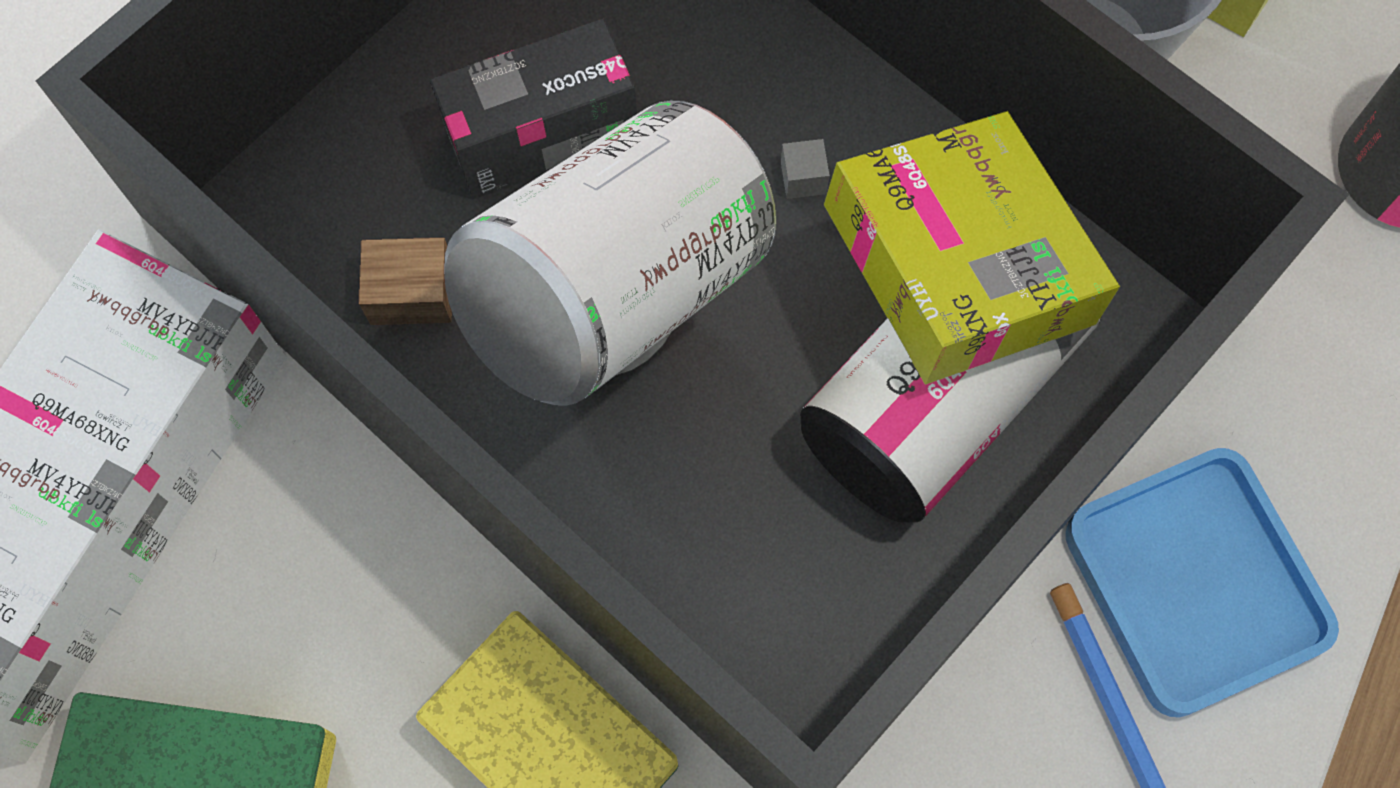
Comparing the surface at (x=792, y=83) with the can at (x=609, y=251), the object at greater depth is the surface at (x=792, y=83).
The scene depth at the surface at (x=557, y=74) is 69.6 cm.
Looking through the camera, the sponge at (x=540, y=719) is about 63.1 cm away.
The image puts the block at (x=404, y=281) at a depth of 69.0 cm.
Seen from the camera, the tray at (x=1200, y=582) lies at a depth of 66.9 cm.
The distance from the camera to the surface at (x=1315, y=507) is 68.3 cm.
Comparing how far the surface at (x=261, y=775) and the surface at (x=237, y=171) are from the camera, the farther is the surface at (x=237, y=171).
The surface at (x=1313, y=633) lies at roughly 66.2 cm from the camera.
